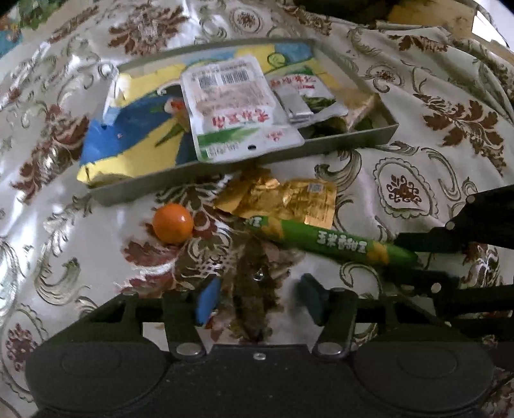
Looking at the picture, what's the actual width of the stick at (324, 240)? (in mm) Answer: 19 mm
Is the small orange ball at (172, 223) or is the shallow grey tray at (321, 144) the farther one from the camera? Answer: The shallow grey tray
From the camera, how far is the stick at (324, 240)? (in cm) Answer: 16.6 cm
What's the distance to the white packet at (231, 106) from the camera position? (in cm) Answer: 22.5 cm
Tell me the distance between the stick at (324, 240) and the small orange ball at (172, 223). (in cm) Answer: 11.7 cm
